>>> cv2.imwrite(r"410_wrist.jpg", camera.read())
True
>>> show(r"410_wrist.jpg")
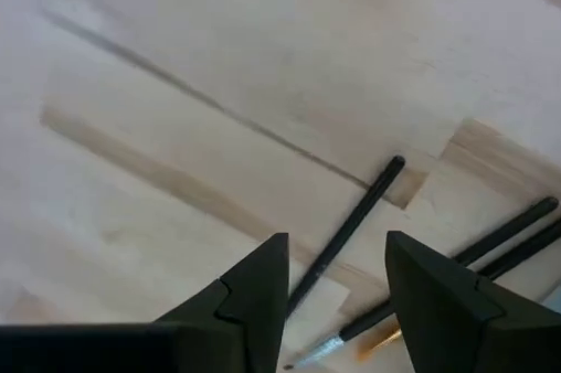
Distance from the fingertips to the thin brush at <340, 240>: 4.5 centimeters.
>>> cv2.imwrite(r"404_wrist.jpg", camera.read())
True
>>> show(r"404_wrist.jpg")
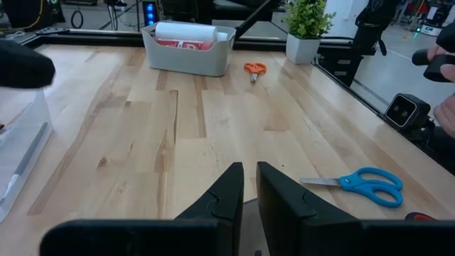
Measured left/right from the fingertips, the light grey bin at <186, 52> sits 10.3 centimeters to the left.
